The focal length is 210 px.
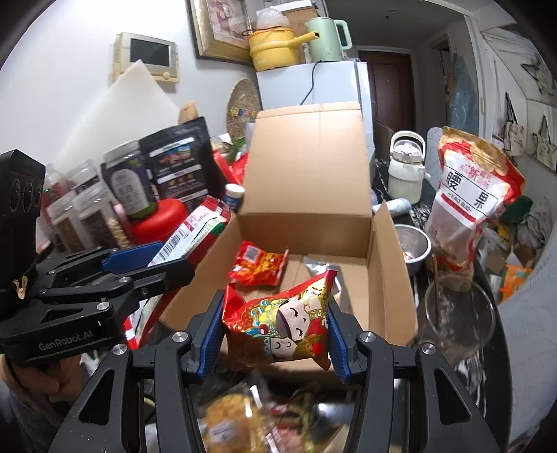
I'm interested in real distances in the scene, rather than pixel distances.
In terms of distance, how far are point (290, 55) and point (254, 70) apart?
30.2 cm

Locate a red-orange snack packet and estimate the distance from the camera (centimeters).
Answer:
[259, 262], 35.4 centimeters

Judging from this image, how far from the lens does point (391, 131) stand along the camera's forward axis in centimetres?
78.8

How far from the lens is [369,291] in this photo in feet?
0.969

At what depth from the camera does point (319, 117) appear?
14.78 inches

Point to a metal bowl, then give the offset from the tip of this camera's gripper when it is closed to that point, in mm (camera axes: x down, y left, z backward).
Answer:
(414, 247), offset (-20, -248, -195)

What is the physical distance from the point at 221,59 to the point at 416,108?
3365 mm

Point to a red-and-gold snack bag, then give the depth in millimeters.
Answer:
[282, 328], 87 millimeters

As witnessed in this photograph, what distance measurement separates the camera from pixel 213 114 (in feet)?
2.294

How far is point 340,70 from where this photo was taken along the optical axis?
2.224ft

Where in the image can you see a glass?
[456, 313]

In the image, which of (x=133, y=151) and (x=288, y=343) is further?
(x=133, y=151)

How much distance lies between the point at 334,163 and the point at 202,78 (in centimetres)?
63.4

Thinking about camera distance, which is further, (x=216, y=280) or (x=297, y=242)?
(x=297, y=242)

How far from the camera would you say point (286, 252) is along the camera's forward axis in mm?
356

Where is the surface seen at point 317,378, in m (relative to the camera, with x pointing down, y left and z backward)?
(0.131, -0.040, -0.167)

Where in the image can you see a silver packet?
(319, 270)

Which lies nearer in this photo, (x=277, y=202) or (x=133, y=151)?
(x=133, y=151)

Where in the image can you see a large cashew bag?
[469, 194]

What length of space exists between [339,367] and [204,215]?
13.8 cm

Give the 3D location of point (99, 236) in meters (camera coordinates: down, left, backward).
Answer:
(-0.002, 0.241, -0.223)

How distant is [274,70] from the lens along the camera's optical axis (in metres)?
0.758

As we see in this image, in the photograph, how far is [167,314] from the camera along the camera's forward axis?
0.705 ft
